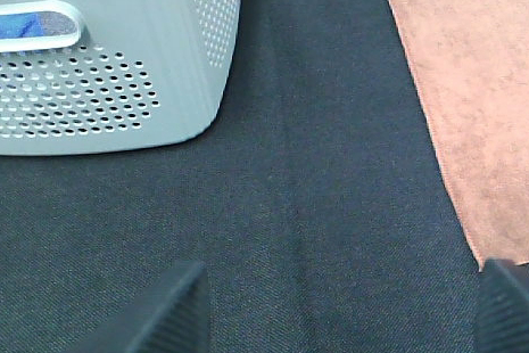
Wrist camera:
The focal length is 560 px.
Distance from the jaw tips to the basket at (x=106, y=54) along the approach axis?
27.8 cm
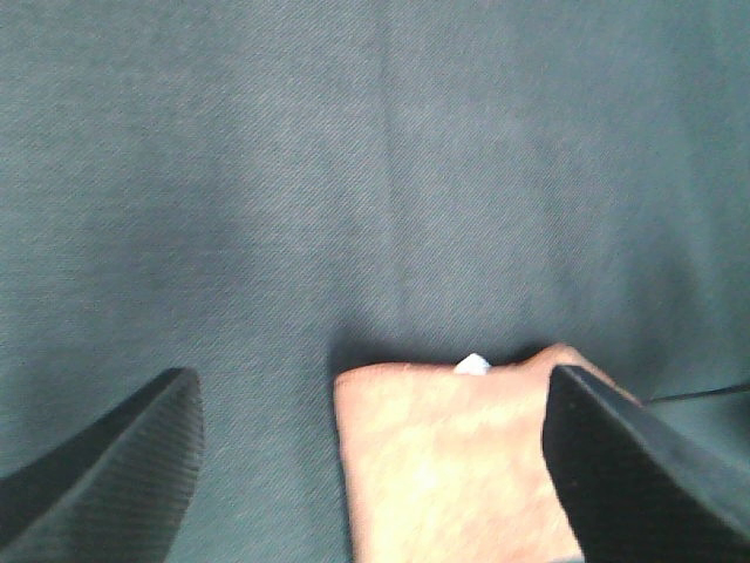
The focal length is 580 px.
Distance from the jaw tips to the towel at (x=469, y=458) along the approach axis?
14.6 cm
